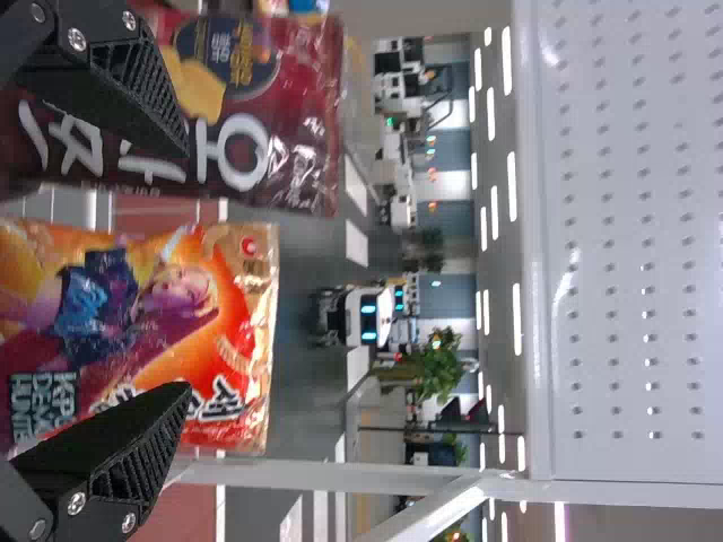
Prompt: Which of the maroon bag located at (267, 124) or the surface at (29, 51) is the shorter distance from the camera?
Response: surface at (29, 51)

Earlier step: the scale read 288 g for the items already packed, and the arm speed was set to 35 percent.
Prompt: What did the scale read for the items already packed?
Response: The scale read 288 g.

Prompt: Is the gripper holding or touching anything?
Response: The gripper looks open with its fingers in front of the snack bags, and it isn't clear whether it is touching them.

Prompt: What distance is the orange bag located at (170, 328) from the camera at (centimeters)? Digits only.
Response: 26.7

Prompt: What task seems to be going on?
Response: The robot seems to be reaching to pick up or place a bag of snacks.

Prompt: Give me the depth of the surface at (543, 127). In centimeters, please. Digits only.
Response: 30.9

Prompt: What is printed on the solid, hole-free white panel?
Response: The white panel isn't solid, as it is covered with rows of small holes, and no printing is visible on it.

